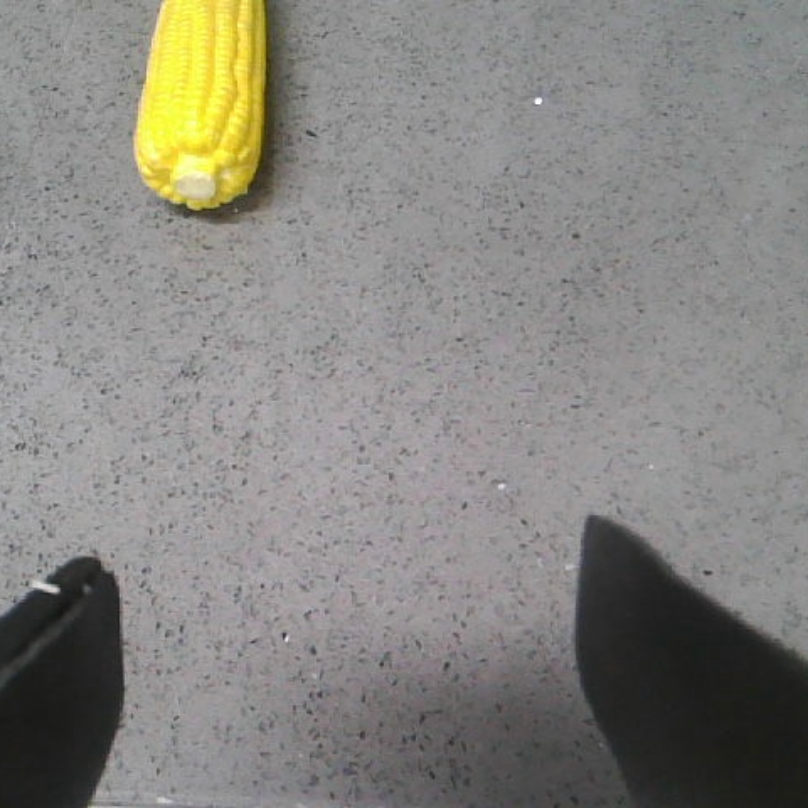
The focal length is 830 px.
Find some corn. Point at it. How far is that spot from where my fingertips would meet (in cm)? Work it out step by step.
Where the fingertips would meet: at (359, 612), depth ≈ 11.7 cm
Corn: at (202, 93), depth ≈ 32.4 cm
Ahead = object depth - fingertip depth = 32.4 - 11.7 = 20.7 cm
Right of the fingertips ≈ -5.6 cm
Down from the fingertips ≈ -14.5 cm
Distance = √(ahead² + right² + down²) = √(20.7² + (-5.6)² + (-14.5)²) = 25.9 cm
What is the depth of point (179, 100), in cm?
32.4
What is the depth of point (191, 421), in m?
0.300
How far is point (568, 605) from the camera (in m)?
0.267
